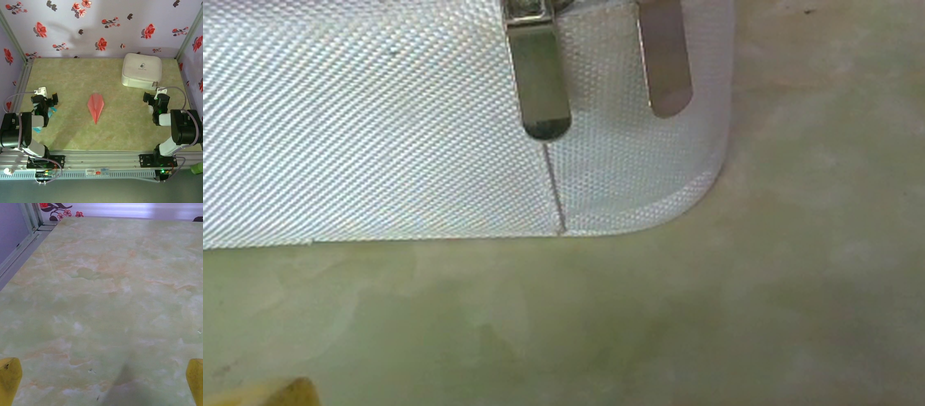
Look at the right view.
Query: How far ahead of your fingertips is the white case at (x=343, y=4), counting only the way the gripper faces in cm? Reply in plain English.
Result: The gripper's remaining advance to be level with the white case at (x=343, y=4) is 5.5cm.
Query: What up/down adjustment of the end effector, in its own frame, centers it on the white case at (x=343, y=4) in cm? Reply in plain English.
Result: Seen from the wrist camera, the white case at (x=343, y=4) sits off the gripper axis vertically, at 4.6cm up.
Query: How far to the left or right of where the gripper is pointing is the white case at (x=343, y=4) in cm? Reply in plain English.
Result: The left/right gap between the gripper fingers and the white case at (x=343, y=4) measures 5.7cm left.
